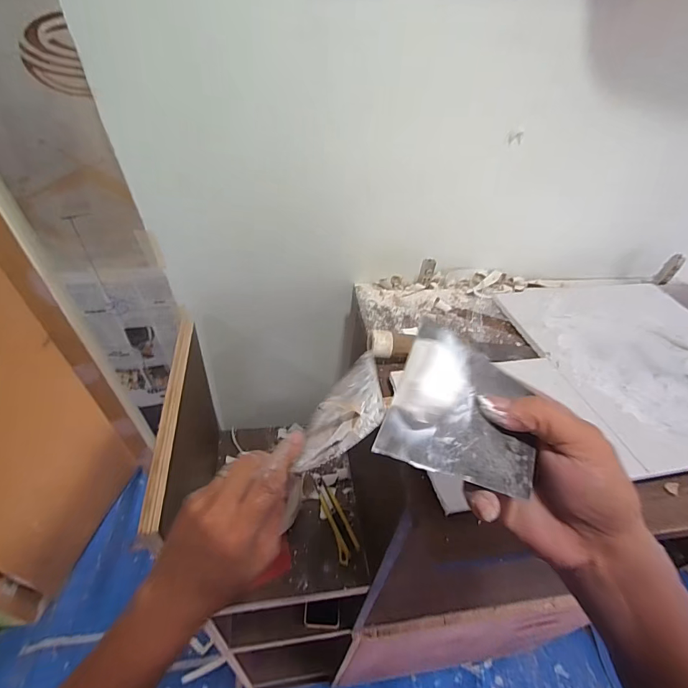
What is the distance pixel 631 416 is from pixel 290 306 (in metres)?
0.520

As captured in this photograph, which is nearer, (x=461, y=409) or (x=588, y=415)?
(x=461, y=409)

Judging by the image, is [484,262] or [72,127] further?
[484,262]

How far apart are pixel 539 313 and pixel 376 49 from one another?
1.360 ft

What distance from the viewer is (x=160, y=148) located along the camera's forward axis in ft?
1.641

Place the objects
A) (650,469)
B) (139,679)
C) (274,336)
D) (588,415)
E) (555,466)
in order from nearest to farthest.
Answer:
(555,466)
(139,679)
(650,469)
(588,415)
(274,336)

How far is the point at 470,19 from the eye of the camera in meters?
0.461

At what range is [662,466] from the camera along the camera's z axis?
0.408m

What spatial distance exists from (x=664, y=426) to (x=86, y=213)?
75.0 centimetres

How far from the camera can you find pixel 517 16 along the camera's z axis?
0.463 metres

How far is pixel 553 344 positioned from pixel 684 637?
1.165ft

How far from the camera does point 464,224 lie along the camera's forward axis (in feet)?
2.154

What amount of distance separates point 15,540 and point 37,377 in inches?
26.08

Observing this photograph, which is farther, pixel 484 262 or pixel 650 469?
pixel 484 262

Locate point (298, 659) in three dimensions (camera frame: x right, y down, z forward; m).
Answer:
(-0.144, 1.007, 1.270)

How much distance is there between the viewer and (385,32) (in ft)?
1.489

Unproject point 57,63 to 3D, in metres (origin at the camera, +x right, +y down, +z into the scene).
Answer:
(-0.299, -0.293, 0.414)

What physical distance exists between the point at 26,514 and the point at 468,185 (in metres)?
1.974

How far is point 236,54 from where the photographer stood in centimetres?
46.1

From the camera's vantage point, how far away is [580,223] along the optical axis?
677 millimetres

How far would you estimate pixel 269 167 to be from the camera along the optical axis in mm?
557

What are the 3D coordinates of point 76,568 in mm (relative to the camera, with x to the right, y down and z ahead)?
(-1197, 1007, 1774)

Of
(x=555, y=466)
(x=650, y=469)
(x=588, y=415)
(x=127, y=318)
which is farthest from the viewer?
(x=127, y=318)
